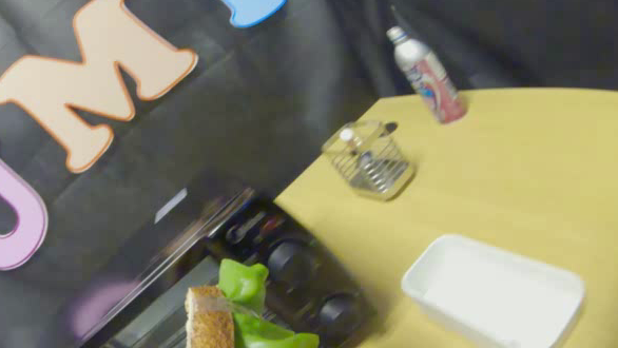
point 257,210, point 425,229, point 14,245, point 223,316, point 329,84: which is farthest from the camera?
point 329,84

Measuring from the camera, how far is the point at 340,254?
432mm

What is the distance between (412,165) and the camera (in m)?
0.521

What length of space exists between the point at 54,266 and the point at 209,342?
710 mm

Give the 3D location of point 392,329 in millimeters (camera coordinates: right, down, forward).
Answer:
(85, 158, 284)

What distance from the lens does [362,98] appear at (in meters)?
0.855

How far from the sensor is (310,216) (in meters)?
0.562

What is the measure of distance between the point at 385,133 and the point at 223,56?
17.34 inches

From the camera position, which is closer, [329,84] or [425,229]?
[425,229]

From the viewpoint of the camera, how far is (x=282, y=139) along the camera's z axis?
77.7cm

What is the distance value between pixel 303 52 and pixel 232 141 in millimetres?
303

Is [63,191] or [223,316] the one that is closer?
[223,316]

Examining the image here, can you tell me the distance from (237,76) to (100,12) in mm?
354

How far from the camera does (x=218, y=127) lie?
714 millimetres

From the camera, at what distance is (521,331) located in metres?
0.209

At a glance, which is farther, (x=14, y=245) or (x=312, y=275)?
(x=14, y=245)

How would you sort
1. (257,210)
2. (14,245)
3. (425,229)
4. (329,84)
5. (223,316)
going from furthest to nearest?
(329,84)
(14,245)
(425,229)
(257,210)
(223,316)

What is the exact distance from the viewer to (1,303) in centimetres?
50.1

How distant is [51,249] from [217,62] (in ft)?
1.931

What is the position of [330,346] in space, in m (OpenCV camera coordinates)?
(0.025, 0.163, 0.258)

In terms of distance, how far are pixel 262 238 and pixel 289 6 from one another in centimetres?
74.6

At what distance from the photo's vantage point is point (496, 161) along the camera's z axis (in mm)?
414

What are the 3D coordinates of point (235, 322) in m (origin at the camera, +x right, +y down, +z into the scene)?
(-0.024, 0.058, 0.107)
